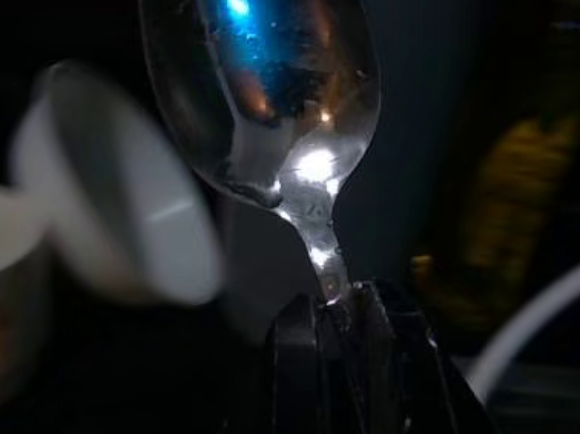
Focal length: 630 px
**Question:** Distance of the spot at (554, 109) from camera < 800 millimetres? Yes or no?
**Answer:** Yes.

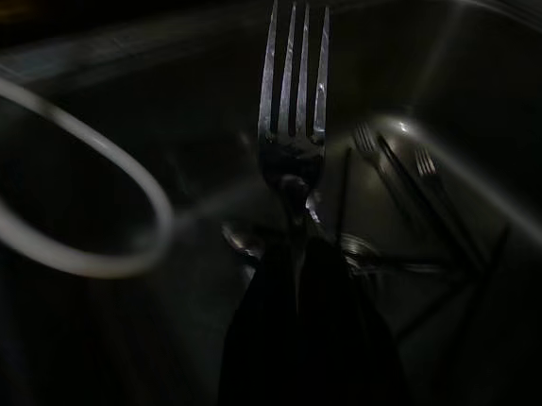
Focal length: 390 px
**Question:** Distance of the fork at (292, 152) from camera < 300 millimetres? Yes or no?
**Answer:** Yes.

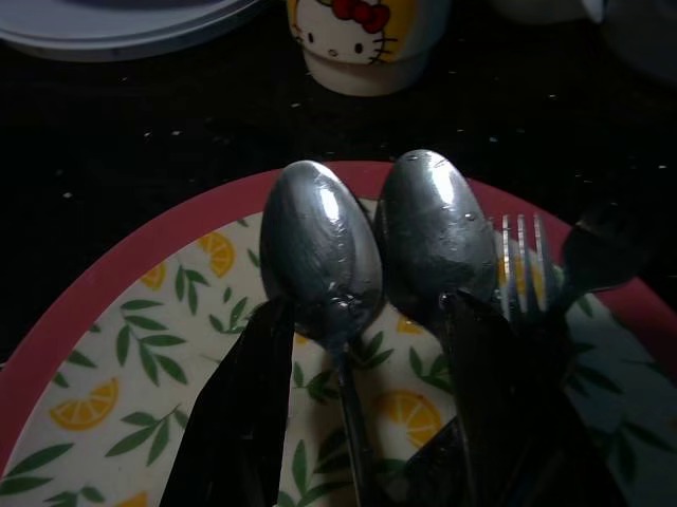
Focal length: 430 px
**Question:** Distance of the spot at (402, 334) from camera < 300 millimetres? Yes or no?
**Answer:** Yes.

